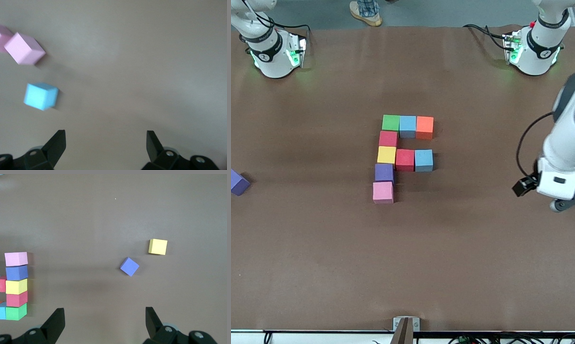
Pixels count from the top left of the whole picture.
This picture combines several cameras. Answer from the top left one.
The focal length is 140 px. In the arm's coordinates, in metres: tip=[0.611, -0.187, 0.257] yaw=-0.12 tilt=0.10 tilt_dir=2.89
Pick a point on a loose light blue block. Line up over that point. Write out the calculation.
Loose light blue block: at (40, 96)
Spot straight below the gripper: (119, 100)
Error right in the picture ≈ -0.220 m
Error up in the picture ≈ 0.023 m
Picture right, in the arm's axes = (cos(yaw), sin(yaw)) = (cos(-0.12), sin(-0.12)) = (0.993, -0.120)
Picture up, in the arm's axes = (-sin(yaw), cos(yaw)) = (0.120, 0.993)
Move = error right * picture right + error up * picture up = -0.220 * (0.993, -0.120) + 0.023 * (0.120, 0.993) = (-0.216, 0.049) m
New position = tip + move = (0.611, -0.187) + (-0.216, 0.049) = (0.395, -0.138) m
Distance to move = sqrt((-0.216)^2 + 0.049^2) = 0.221 m
Lined up before the move (within 0.02 m)? 0.221 >= 0.02, so no
